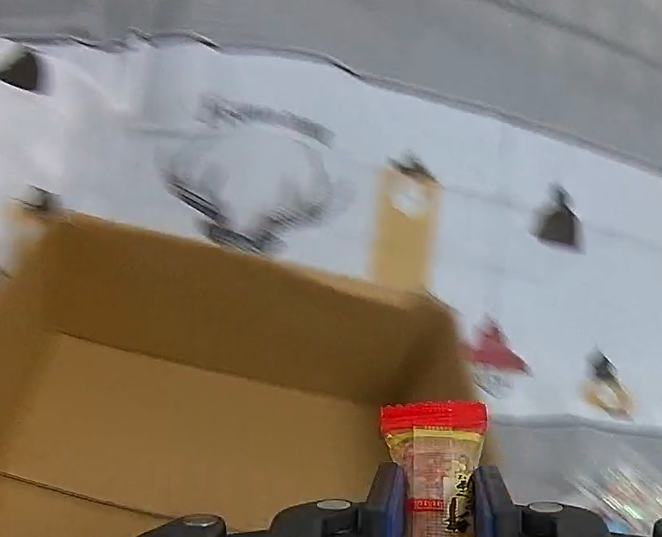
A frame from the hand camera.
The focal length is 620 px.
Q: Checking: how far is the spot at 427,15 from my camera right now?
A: roughly 23.8 inches
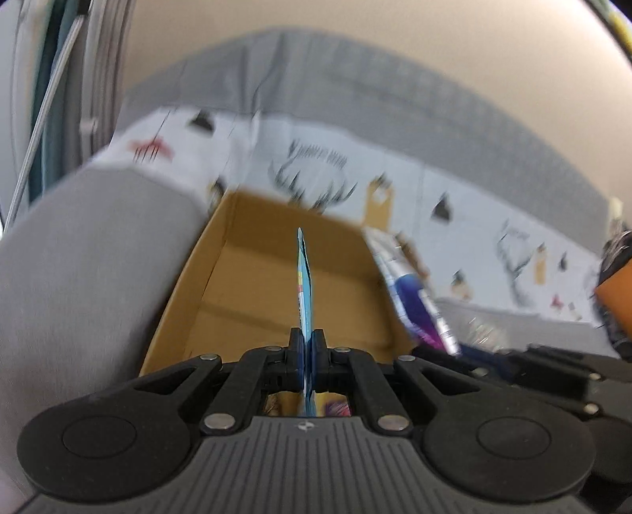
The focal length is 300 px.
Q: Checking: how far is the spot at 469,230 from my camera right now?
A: roughly 26.4 inches
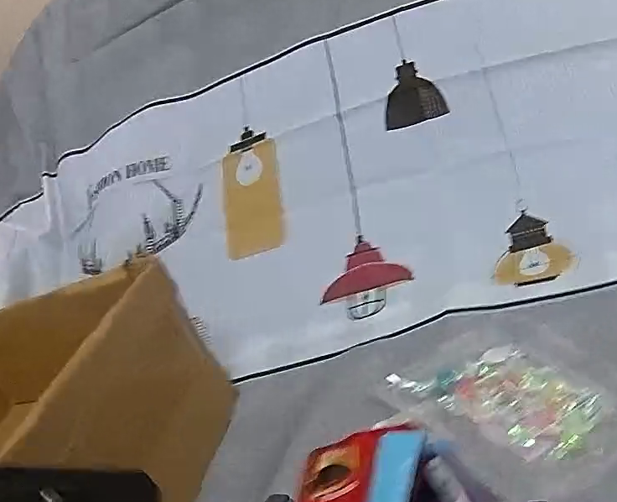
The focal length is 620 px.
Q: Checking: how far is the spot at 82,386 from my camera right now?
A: roughly 13.3 inches
